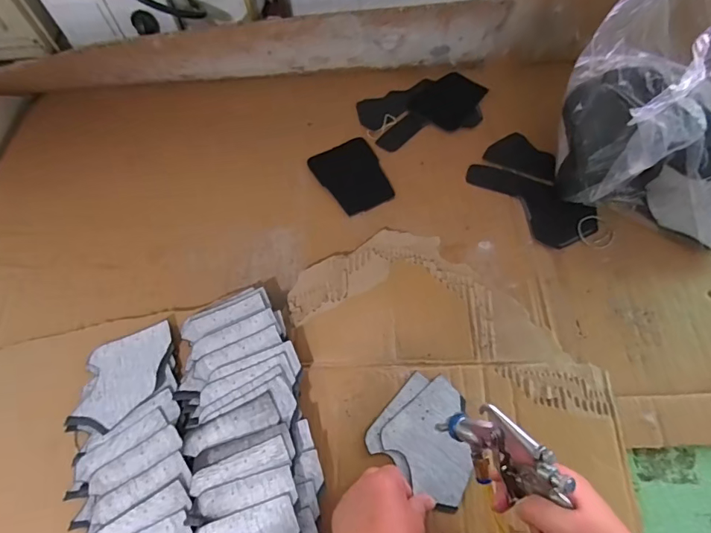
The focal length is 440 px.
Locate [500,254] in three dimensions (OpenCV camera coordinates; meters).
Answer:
(0.195, -0.017, 0.592)

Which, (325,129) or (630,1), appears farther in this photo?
(325,129)

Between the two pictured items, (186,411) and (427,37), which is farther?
(427,37)

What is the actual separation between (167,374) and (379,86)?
0.554m

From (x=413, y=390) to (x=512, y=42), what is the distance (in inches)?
23.39

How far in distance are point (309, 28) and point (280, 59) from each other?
0.092 m

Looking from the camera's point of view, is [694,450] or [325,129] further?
[325,129]

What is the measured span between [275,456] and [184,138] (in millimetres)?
518

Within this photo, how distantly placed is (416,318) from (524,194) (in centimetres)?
24.4

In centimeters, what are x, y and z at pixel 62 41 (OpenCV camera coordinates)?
(-45.0, -34.7, 67.6)

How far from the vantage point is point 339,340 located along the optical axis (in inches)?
21.70

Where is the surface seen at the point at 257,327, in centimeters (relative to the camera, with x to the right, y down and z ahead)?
(-11.8, 7.3, 53.0)

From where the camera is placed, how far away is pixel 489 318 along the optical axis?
556mm

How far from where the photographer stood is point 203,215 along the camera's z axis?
648 mm

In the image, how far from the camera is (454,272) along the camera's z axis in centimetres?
58.3

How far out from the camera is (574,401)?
509 mm

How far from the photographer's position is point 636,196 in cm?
59.0

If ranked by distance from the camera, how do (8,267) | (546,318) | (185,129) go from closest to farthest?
(546,318)
(8,267)
(185,129)

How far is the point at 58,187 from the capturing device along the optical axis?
67.6 cm

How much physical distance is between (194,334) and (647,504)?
1.790 ft

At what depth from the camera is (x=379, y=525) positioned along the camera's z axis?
0.391 metres

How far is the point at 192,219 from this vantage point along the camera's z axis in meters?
0.644

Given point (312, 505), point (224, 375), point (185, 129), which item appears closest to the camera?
point (312, 505)
